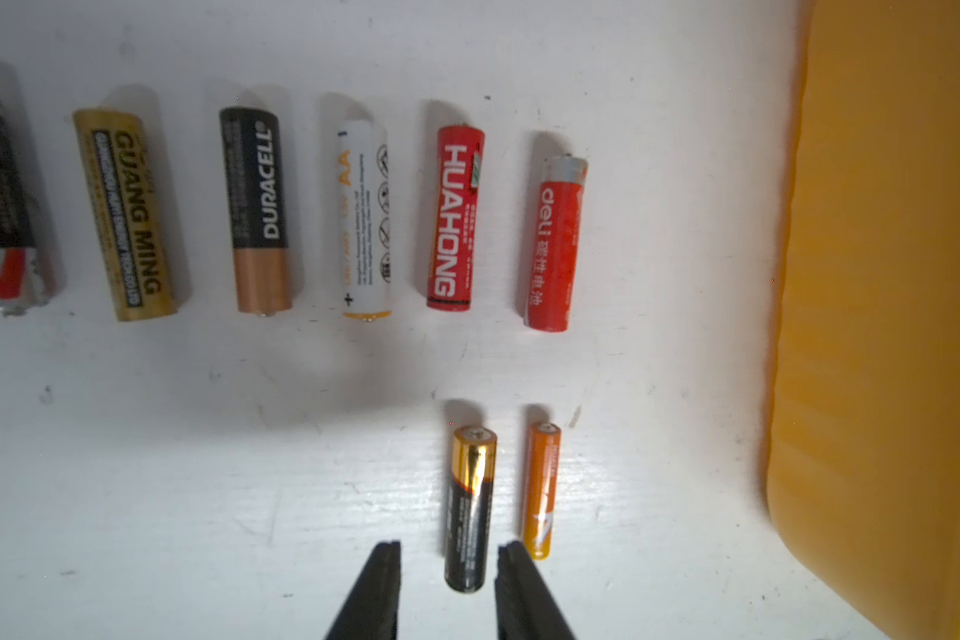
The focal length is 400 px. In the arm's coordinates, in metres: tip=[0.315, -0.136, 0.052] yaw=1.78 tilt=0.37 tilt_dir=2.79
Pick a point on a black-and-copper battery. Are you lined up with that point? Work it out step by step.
Black-and-copper battery: pixel (475, 443)
Where the gripper would land: (428, 473)
Gap right in the image ≈ 0.013 m
Gap up in the image ≈ 0.014 m
Image right, in the arm's axes = (cos(yaw), sin(yaw)) = (cos(1.78), sin(1.78)) = (-0.208, 0.978)
Image up, in the arm's axes = (-sin(yaw), cos(yaw)) = (-0.978, -0.208)
Move = gap right × image right + gap up × image up = 0.013 × (-0.208, 0.978) + 0.014 × (-0.978, -0.208) = (-0.016, 0.010) m
Target = tip + move = (0.315, -0.136) + (-0.016, 0.010) = (0.299, -0.126) m
Distance to move = √((-0.016)² + 0.010²) = 0.019 m
Lined up (within 0.02 m)? 0.019 < 0.02, so yes
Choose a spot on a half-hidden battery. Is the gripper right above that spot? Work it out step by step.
Half-hidden battery: pixel (112, 138)
Where the gripper would land: (428, 473)
Gap right in the image ≈ -0.075 m
Gap up in the image ≈ 0.091 m
Image right, in the arm's axes = (cos(yaw), sin(yaw)) = (cos(1.78), sin(1.78)) = (-0.208, 0.978)
Image up, in the arm's axes = (-sin(yaw), cos(yaw)) = (-0.978, -0.208)
Move = gap right × image right + gap up × image up = -0.075 × (-0.208, 0.978) + 0.091 × (-0.978, -0.208) = (-0.073, -0.092) m
Target = tip + move = (0.315, -0.136) + (-0.073, -0.092) = (0.242, -0.228) m
Distance to move = √((-0.073)² + (-0.092)²) = 0.117 m
Lined up (within 0.02 m)? 0.117 ≥ 0.02, so no
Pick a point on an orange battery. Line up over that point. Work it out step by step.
Orange battery: pixel (543, 433)
Where the gripper would land: (428, 473)
Gap right in the image ≈ 0.037 m
Gap up in the image ≈ 0.014 m
Image right, in the arm's axes = (cos(yaw), sin(yaw)) = (cos(1.78), sin(1.78)) = (-0.208, 0.978)
Image up, in the arm's axes = (-sin(yaw), cos(yaw)) = (-0.978, -0.208)
Move = gap right × image right + gap up × image up = 0.037 × (-0.208, 0.978) + 0.014 × (-0.978, -0.208) = (-0.021, 0.033) m
Target = tip + move = (0.315, -0.136) + (-0.021, 0.033) = (0.294, -0.103) m
Distance to move = √((-0.021)² + 0.033²) = 0.039 m
Lined up already (within 0.02 m)? 0.039 ≥ 0.02, so no
